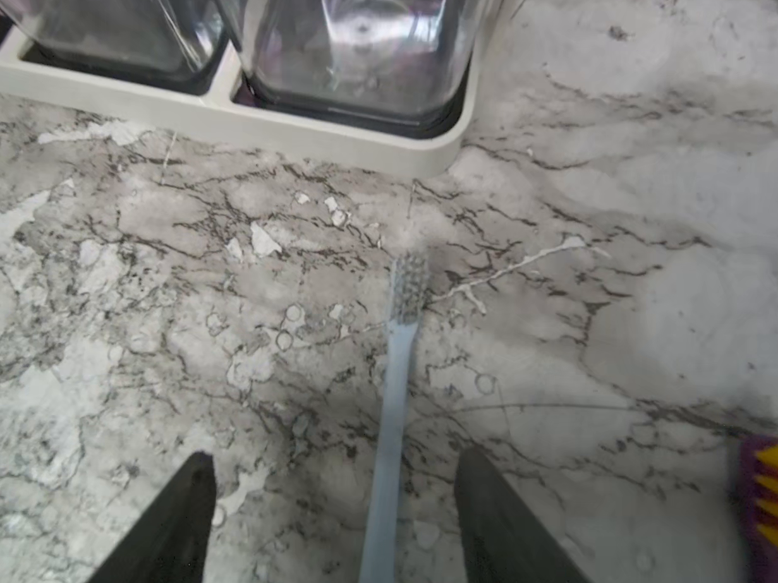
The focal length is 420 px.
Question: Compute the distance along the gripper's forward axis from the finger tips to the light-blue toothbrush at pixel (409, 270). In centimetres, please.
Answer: 5.3

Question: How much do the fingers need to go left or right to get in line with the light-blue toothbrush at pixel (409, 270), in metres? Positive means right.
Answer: 0.022

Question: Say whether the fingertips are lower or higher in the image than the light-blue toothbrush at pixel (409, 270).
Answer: lower

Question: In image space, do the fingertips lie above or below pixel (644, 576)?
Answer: above

